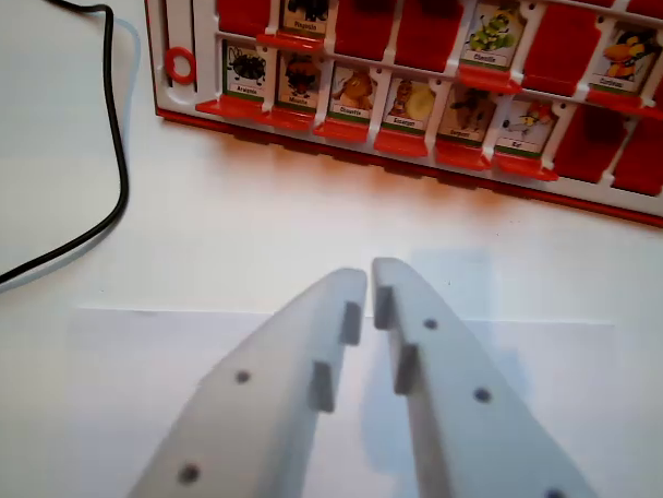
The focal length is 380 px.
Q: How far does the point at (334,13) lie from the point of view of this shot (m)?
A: About 0.185 metres from the camera.
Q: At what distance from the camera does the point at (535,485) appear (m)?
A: Depth: 0.049 metres.
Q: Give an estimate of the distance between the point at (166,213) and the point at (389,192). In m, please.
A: It comes to 0.134 metres.
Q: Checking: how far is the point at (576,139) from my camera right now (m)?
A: That's 0.195 metres.
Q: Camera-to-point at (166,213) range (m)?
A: About 0.225 metres from the camera.
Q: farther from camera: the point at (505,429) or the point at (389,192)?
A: The point at (389,192) is deeper.
